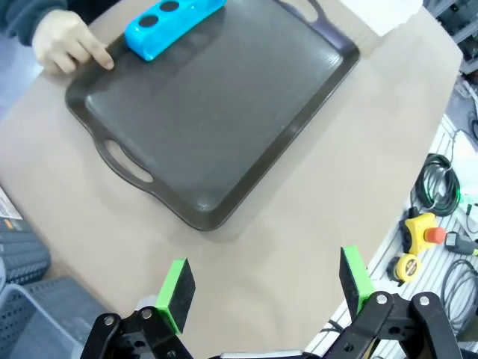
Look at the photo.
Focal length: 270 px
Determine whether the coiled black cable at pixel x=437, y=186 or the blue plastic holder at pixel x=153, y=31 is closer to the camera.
the blue plastic holder
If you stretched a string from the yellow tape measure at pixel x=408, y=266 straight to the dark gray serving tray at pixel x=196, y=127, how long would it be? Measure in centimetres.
52 cm
